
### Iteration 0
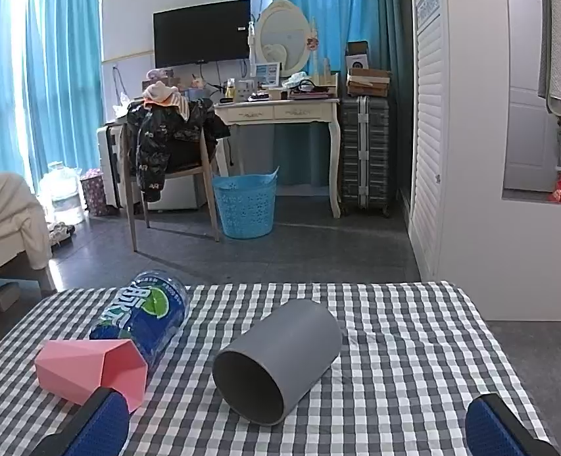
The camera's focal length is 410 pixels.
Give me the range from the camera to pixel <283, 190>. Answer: 9.3 ft
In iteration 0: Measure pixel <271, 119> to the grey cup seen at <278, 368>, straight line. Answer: 7.1 ft
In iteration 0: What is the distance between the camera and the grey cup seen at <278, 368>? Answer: 0.9 ft

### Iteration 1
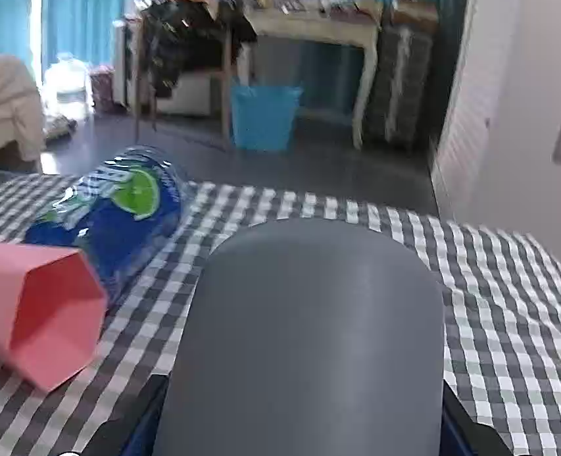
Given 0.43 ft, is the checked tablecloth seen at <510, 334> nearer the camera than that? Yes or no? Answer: no
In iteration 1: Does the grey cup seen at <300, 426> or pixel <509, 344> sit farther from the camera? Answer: pixel <509, 344>
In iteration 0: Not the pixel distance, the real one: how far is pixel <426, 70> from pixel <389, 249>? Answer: 2.9 ft

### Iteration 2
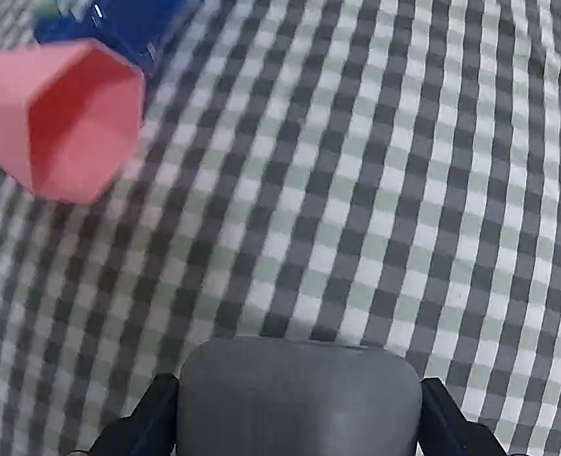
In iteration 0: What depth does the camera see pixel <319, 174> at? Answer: 8.9 ft
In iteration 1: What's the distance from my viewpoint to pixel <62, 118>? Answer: 7.2 ft
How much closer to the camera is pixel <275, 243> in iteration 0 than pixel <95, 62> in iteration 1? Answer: 2.9 ft
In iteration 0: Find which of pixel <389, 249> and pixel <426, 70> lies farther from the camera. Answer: pixel <389, 249>
